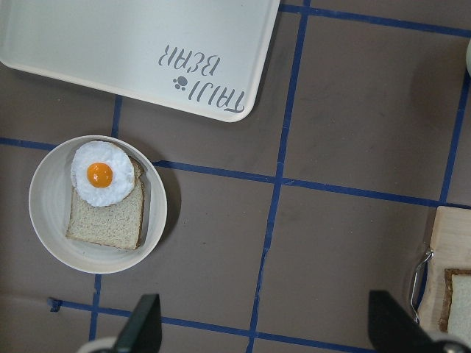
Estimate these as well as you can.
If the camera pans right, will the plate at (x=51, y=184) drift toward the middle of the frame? no
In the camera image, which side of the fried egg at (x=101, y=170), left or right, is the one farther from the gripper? left
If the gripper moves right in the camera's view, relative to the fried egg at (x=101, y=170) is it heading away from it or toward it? away from it
